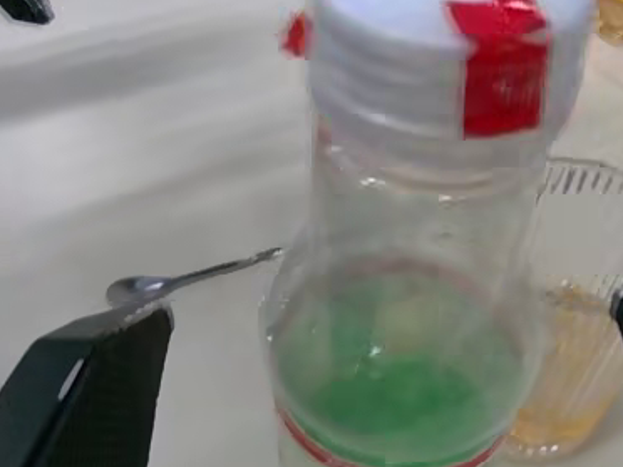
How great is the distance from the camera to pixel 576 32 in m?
0.085

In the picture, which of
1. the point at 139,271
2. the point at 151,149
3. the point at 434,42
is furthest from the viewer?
the point at 151,149

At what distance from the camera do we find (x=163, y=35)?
0.458 meters

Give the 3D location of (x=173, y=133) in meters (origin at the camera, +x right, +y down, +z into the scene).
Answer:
(-0.079, -0.057, 0.385)

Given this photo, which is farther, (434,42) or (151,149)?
(151,149)

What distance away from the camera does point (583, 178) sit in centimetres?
22.1

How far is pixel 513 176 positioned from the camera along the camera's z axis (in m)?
0.097

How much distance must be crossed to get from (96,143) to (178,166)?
0.053m

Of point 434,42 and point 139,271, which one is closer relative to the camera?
point 434,42

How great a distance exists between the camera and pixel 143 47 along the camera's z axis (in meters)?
0.448

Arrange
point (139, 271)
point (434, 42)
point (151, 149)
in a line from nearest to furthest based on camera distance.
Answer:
point (434, 42) → point (139, 271) → point (151, 149)

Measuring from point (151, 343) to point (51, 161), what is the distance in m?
0.302

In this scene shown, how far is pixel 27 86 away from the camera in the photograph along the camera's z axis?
416 millimetres

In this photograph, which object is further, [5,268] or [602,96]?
[602,96]

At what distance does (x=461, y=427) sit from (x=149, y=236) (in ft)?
0.723

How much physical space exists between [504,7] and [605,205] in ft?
0.509

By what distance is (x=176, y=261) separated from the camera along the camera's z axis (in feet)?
1.032

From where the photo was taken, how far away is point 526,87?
84 mm

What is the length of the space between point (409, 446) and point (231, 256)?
7.46 inches

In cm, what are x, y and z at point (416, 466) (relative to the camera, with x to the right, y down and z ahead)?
(2.3, 5.1, 14.2)

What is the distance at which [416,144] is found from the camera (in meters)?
0.089

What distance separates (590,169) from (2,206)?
278 mm

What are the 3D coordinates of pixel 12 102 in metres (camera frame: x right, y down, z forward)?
(-0.180, -0.078, 0.405)
